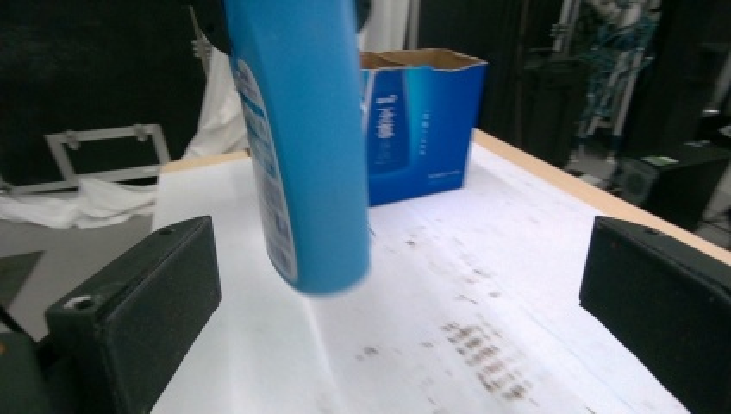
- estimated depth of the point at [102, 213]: 170 cm.
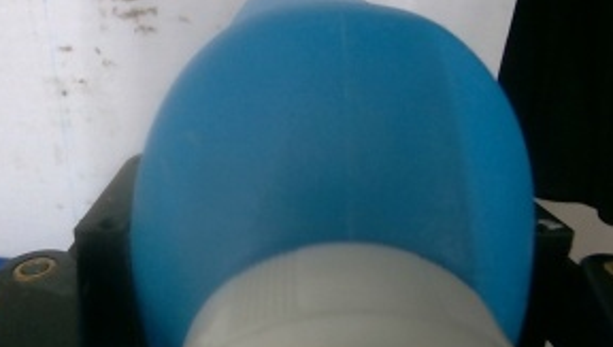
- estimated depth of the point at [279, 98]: 7 cm.
